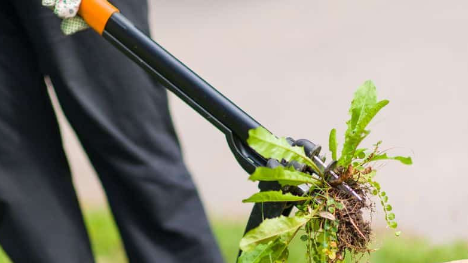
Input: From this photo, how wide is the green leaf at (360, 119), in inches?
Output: about 1.3 inches
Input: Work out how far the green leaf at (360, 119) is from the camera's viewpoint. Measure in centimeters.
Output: about 148.9 centimeters
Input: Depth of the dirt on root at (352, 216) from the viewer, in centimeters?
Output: about 150.1 centimeters
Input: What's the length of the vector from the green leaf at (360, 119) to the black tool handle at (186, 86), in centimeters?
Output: about 29.7 centimeters
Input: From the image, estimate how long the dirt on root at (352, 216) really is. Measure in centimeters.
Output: about 14.0 centimeters
